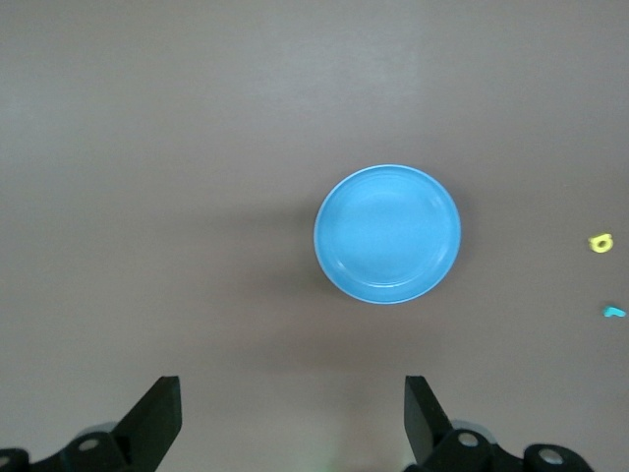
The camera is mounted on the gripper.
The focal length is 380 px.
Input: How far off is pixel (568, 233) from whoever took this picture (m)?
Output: 0.531 m.
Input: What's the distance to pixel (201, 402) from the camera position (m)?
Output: 0.636 m.
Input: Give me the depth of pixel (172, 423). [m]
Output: 0.143 m.
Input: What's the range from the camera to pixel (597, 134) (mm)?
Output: 493 mm.
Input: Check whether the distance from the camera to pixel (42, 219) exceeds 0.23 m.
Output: Yes.
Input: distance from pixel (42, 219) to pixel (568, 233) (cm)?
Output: 76.2 cm.
